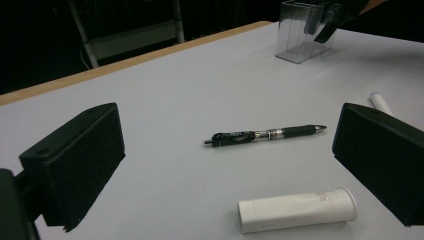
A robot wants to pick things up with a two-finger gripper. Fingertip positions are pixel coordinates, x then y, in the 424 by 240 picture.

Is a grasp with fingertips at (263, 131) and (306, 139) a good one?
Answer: No

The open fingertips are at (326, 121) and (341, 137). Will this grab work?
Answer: No

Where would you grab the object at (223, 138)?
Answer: [[262, 129], [271, 146]]

